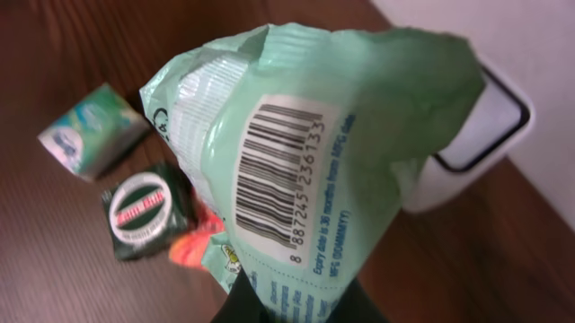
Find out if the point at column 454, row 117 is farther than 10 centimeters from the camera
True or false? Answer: False.
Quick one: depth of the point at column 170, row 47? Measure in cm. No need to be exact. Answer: The point at column 170, row 47 sits about 32 centimeters away.
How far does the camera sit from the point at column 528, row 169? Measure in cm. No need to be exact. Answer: 31 centimeters, roughly.
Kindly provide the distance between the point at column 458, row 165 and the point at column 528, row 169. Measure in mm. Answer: About 142 millimeters.
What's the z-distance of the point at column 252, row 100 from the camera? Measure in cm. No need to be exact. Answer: The depth is 7 centimeters.
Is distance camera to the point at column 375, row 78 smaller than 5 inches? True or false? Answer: True.
